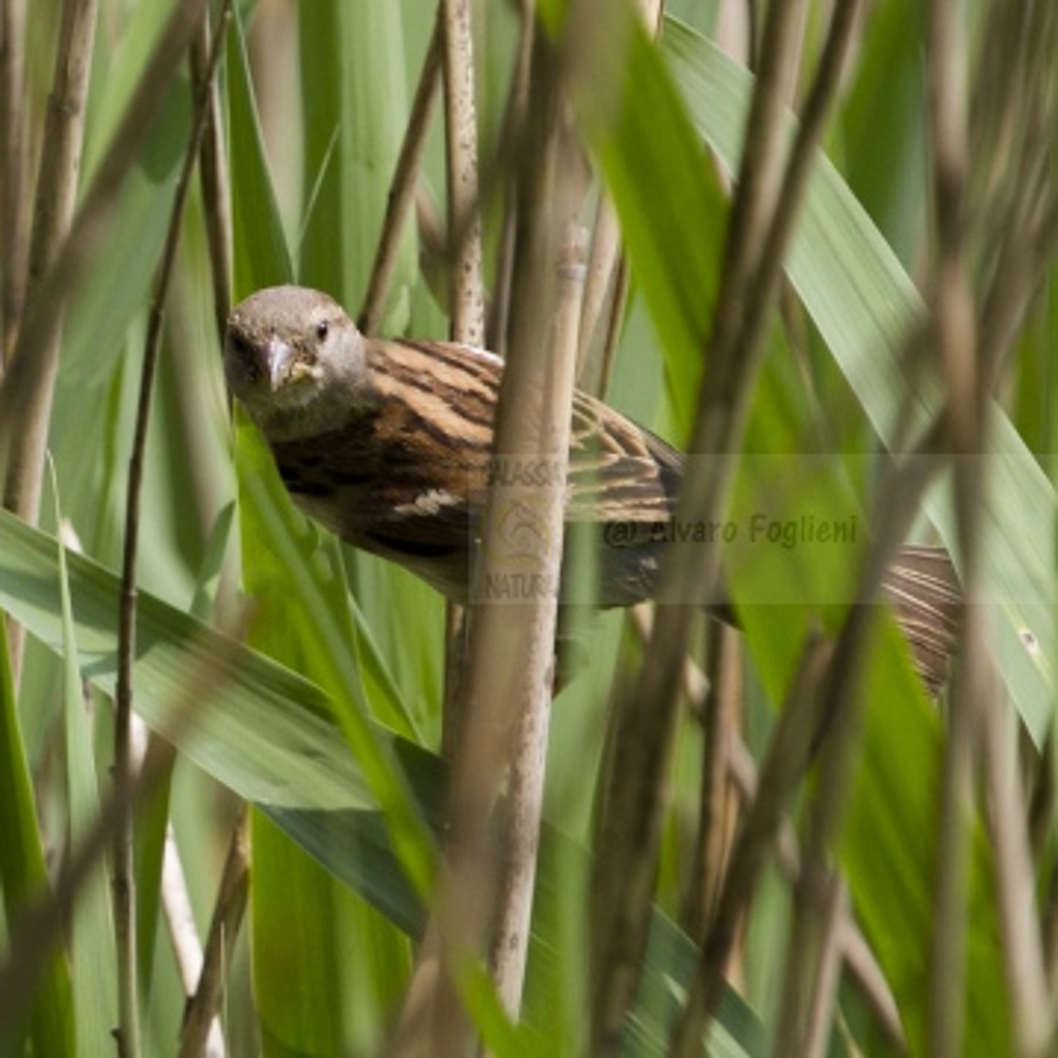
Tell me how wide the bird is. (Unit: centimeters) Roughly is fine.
It's about 4 centimeters across.

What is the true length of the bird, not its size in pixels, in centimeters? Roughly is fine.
Probably 14 centimeters.

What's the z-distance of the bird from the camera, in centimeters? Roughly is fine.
Somewhere near 57 centimeters.

